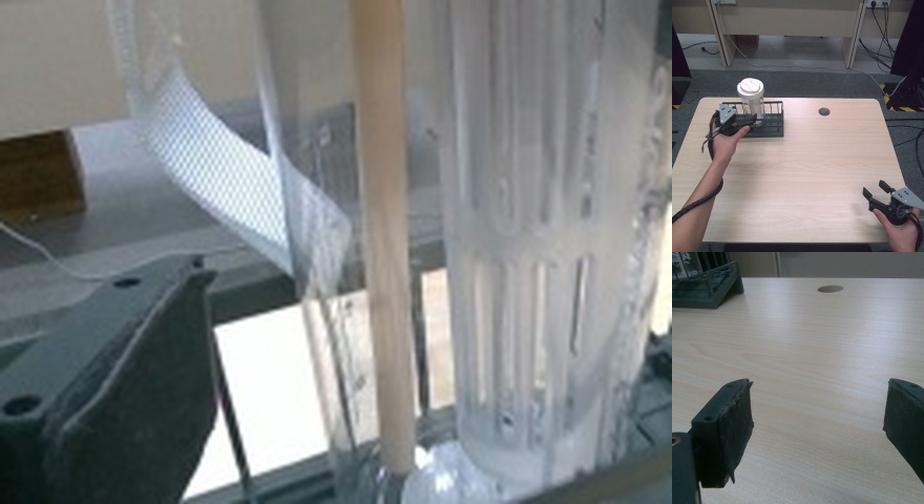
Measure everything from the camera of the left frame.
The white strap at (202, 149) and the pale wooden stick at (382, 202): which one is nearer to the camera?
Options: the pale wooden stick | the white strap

the pale wooden stick

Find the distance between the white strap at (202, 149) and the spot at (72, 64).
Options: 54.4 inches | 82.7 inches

54.4 inches

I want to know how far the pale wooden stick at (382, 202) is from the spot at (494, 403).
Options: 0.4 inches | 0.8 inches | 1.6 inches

1.6 inches

